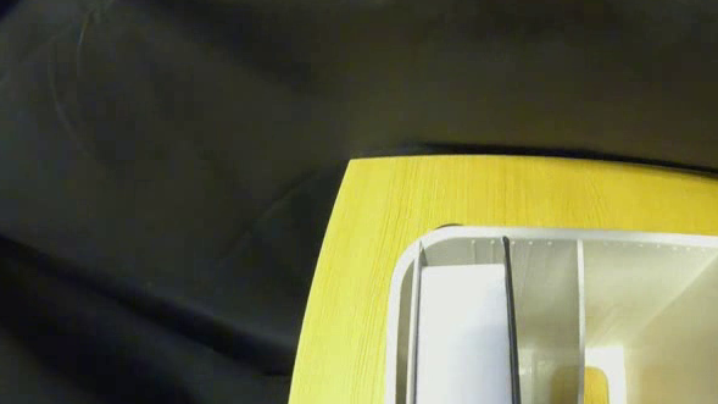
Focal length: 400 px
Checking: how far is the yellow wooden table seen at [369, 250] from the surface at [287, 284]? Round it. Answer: About 0.18 m.
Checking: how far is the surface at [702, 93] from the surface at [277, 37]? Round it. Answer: About 0.36 m.
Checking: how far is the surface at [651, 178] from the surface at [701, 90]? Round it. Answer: About 0.17 m.
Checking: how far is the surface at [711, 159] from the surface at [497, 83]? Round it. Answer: About 0.26 m.
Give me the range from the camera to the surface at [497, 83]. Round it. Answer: About 0.32 m.
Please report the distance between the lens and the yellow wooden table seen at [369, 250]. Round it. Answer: About 0.40 m.
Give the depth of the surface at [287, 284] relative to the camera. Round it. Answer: About 0.52 m.
